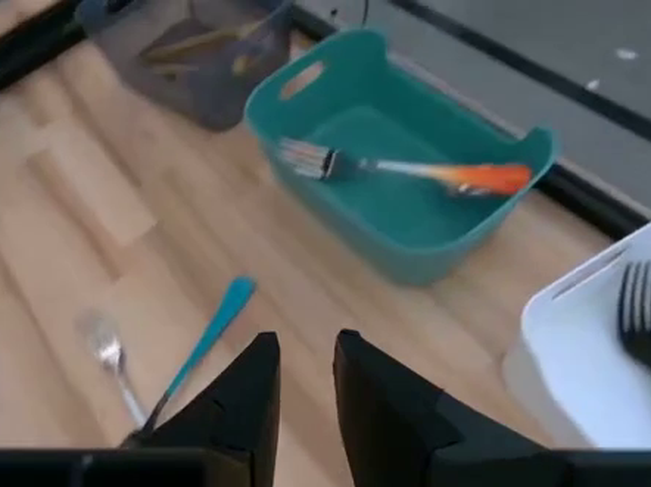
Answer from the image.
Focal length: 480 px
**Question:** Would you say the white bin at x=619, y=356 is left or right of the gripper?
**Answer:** right

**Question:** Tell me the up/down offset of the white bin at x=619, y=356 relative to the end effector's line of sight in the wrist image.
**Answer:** down 11.0 centimeters

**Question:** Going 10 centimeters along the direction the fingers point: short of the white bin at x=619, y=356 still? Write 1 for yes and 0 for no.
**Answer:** 1

